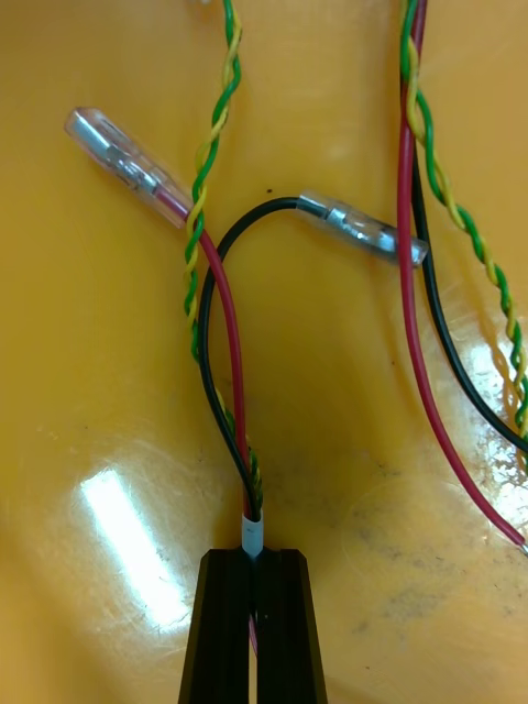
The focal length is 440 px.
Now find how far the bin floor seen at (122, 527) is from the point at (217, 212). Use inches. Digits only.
2.9

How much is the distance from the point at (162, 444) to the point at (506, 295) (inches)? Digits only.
2.8

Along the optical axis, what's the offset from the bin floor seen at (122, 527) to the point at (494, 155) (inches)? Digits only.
-1.3

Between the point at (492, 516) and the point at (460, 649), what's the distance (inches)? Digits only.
1.6

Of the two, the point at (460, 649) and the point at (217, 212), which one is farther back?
point at (460, 649)

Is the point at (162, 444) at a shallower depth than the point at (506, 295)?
no

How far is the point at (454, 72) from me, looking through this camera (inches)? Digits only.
2.6

